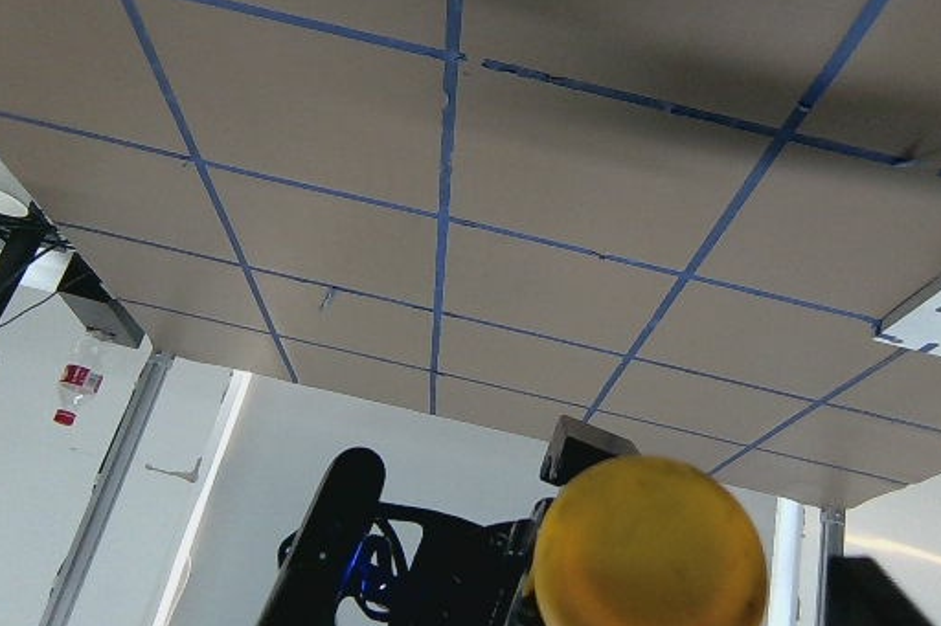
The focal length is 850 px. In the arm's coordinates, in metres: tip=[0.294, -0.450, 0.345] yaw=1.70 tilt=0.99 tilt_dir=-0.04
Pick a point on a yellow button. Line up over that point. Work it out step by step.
Yellow button: pixel (649, 562)
Spot straight below the gripper: above the image
Error right in the image ≈ 0.019 m
Error up in the image ≈ -0.076 m
Image right, in the arm's axes = (cos(yaw), sin(yaw)) = (cos(1.70), sin(1.70)) = (-0.129, 0.992)
Image up, in the arm's axes = (-sin(yaw), cos(yaw)) = (-0.992, -0.129)
Move = error right × image right + error up × image up = 0.019 × (-0.129, 0.992) + (-0.076) × (-0.992, -0.129) = (0.073, 0.029) m
New position = tip + move = (0.294, -0.450) + (0.073, 0.029) = (0.367, -0.421) m
Length of the move = √(0.073² + 0.029²) = 0.079 m
Lined up before moving (within 0.02 m)? 0.079 ≥ 0.02, so no
